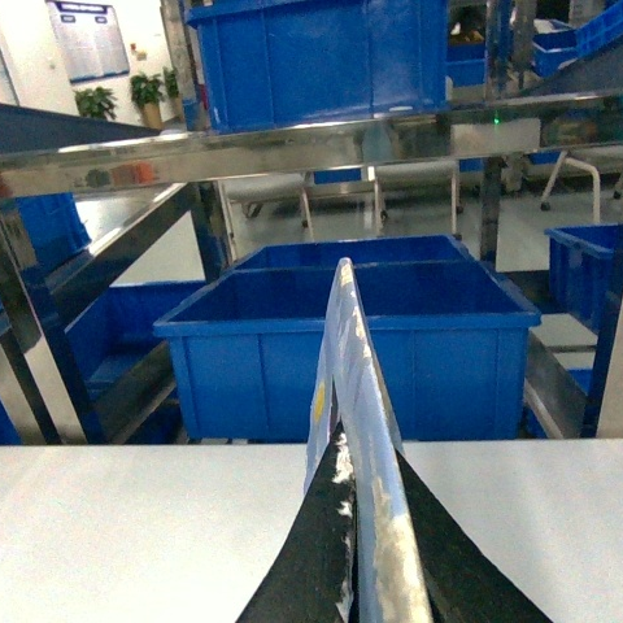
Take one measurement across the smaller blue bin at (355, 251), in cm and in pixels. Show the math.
Physical size ≈ 47.6 cm
Endpoints: (244, 257), (465, 247)
Apparent size = √((465 - 244)² + (257 - 247)²) = 221 px
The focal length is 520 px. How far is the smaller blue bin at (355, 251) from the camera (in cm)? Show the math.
Depth = focal length × physical size / apparent size = 520 × 47.6 / 221 = 112.0 cm
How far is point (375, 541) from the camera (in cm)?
7.5
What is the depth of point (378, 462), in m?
0.081
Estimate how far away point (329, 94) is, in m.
0.715
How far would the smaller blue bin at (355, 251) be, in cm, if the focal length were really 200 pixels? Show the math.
Depth = focal length × physical size / apparent size = 200 × 47.6 / 221 = 43.1 cm
